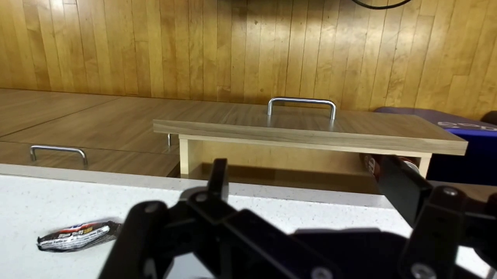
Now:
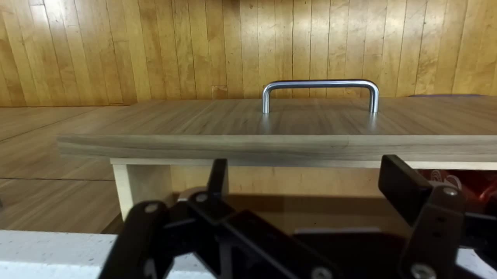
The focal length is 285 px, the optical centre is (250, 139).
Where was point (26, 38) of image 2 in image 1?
[57, 31]
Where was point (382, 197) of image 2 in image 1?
[336, 172]
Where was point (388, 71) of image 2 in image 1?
[364, 85]
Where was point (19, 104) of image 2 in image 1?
[44, 88]
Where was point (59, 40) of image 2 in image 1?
[86, 35]
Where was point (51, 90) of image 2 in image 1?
[74, 78]
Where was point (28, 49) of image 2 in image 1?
[58, 41]
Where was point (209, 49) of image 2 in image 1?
[217, 54]
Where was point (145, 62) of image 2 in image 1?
[161, 61]
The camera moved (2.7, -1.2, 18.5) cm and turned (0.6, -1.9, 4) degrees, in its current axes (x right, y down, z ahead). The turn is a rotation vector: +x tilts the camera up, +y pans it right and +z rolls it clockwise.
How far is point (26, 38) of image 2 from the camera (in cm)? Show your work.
Match in image 1: (57, 31)
Lens distortion: small
With the camera's turn undone = (57, 31) rotated by (-0.6, 1.9, -4) degrees = (64, 50)
Parallax in x = 64 - 26 = 38 px
Pixels from centre = 64 - 250 = -186 px
Depth = (focal length × move right - pixels from centre × move ahead) / parallax = (285 × 2.7 - (-186) × 18.5) / 38 = (769.5 - (-3441)) / 38 = 4210.5 / 38 = 110.8 cm
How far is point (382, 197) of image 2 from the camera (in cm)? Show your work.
Match in image 1: (336, 172)
Lens distortion: small
With the camera's turn undone = (336, 172) rotated by (-0.6, 1.9, -4) degrees = (349, 169)
Parallax in x = 349 - 382 = -33 px
Pixels from centre = 349 - 250 = 99 px
Depth = (focal length × move right - pixels from centre × move ahead) / parallax = (285 × 2.7 - 99 × 18.5) / (-33) = (769.5 - 1831.5) / (-33) = -1062 / (-33) = 32.2 cm
